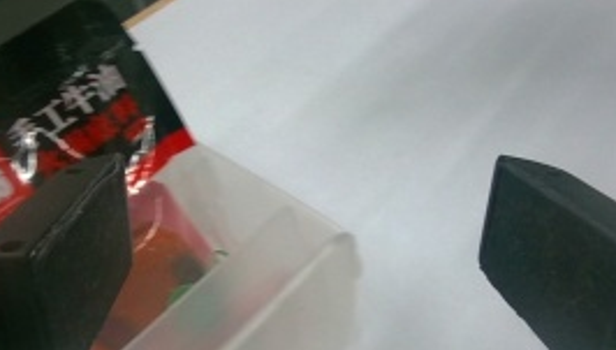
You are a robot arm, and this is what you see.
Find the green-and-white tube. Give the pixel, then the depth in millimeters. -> There isn't a green-and-white tube in this view.
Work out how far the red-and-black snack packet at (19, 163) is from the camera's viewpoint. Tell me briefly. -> 168 millimeters or so.
